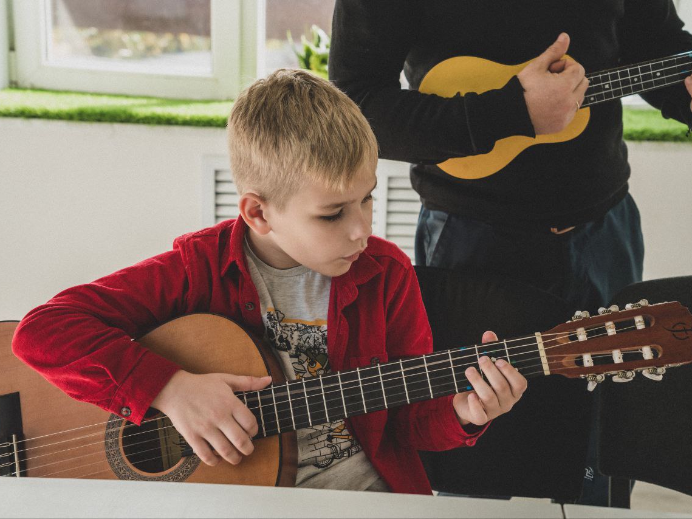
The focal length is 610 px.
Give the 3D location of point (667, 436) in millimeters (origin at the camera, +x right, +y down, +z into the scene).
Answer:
(624, 344, 1200)

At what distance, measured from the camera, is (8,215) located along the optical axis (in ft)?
6.96

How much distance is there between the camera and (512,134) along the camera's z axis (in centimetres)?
116

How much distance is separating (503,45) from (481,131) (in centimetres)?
26

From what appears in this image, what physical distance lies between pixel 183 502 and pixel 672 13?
58.1 inches

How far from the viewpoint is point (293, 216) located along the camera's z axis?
106cm

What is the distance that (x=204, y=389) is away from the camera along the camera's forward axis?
99 cm

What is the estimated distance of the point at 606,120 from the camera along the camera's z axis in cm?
137

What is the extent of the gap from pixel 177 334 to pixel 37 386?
32 cm

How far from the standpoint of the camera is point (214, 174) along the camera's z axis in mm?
2147

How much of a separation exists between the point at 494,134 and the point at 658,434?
667mm

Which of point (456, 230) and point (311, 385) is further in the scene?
point (456, 230)

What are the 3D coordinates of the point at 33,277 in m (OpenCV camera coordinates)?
(-1.13, 0.06, 2.18)

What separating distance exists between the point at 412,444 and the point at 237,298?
0.43m

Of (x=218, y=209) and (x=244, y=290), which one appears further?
(x=218, y=209)

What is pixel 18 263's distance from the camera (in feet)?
7.10

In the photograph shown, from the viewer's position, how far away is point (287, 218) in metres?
1.07

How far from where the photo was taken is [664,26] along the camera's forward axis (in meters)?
1.41

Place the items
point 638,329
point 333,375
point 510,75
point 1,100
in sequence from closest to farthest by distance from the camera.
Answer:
point 638,329 → point 333,375 → point 510,75 → point 1,100

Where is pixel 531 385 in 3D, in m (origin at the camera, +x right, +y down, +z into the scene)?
(0.38, 0.26, 1.26)

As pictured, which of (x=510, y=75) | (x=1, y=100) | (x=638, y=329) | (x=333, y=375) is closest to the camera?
(x=638, y=329)

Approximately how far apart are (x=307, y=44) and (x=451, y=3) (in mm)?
1107

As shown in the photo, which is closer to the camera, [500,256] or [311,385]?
[311,385]
